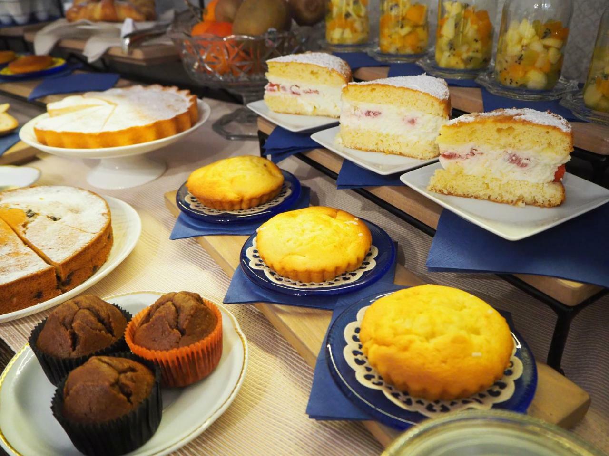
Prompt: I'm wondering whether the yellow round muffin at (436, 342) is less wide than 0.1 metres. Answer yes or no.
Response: no

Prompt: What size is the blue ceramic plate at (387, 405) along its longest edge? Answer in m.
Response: about 0.168 metres

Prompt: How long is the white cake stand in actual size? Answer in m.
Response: about 0.266 metres

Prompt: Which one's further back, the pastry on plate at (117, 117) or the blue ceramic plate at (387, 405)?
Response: the pastry on plate

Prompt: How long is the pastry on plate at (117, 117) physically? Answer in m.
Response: about 0.230 metres

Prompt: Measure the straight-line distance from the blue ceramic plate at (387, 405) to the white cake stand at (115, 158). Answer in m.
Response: about 0.611 metres

